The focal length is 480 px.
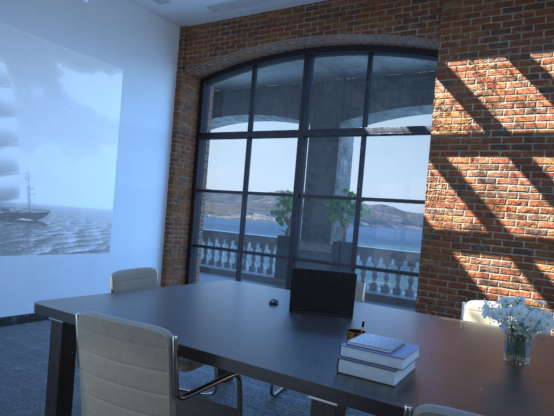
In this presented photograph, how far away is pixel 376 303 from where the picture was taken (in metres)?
5.76

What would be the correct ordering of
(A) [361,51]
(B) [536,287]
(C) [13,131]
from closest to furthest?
1. (B) [536,287]
2. (C) [13,131]
3. (A) [361,51]

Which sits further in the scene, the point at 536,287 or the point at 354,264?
the point at 354,264

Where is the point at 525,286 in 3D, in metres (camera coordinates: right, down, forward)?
(2.33, 0.55, 4.50)

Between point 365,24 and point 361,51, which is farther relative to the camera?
point 361,51

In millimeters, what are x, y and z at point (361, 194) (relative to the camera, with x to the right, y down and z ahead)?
(1041, -398, 5892)

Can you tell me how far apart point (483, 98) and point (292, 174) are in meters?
2.55

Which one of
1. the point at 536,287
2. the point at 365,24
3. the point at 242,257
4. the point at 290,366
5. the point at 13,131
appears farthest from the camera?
the point at 242,257

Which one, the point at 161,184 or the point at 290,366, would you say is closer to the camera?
the point at 290,366

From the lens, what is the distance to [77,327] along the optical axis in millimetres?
2089

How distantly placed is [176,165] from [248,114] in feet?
4.18

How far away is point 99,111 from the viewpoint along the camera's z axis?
5.88m

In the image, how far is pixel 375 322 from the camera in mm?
2865

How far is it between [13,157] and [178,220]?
2.48 metres

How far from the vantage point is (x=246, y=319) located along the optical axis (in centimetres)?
265

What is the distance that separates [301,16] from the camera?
5.89 metres

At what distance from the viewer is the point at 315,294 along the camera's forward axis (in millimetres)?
2917

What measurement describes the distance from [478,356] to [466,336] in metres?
0.44

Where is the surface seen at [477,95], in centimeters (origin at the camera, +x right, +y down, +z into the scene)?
(199, -131, 476)

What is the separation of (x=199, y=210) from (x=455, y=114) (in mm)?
3927

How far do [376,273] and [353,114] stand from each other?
199 centimetres

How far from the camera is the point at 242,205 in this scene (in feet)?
22.3

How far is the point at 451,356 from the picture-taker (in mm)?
2213
